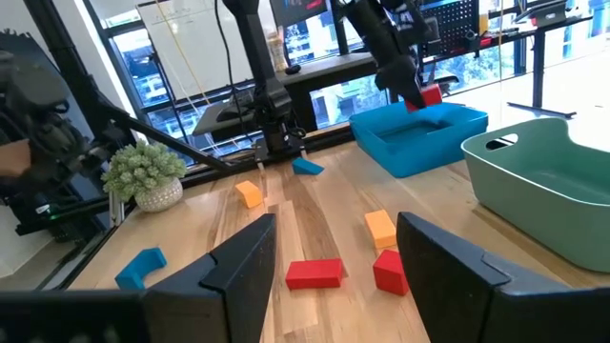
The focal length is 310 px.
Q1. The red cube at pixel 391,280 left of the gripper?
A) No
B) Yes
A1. A

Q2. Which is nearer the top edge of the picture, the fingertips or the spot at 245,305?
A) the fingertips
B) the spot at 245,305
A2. A

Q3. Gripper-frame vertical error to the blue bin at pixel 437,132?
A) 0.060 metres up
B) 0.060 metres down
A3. B

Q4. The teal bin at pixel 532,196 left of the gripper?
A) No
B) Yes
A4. A

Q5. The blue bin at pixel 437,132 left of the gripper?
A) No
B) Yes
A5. A

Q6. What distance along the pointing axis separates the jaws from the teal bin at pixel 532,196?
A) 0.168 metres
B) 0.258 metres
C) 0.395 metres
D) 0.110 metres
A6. A

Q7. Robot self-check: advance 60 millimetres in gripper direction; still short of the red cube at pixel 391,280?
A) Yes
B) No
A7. A

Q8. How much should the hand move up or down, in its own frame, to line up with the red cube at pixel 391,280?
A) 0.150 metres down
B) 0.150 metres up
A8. A

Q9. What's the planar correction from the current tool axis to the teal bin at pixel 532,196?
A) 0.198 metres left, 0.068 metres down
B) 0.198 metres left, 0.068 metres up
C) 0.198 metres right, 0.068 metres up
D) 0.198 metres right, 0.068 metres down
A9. D

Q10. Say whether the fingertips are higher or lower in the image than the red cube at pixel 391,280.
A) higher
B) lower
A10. A

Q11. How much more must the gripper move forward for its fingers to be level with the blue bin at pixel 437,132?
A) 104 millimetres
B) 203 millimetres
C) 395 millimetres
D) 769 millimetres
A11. C

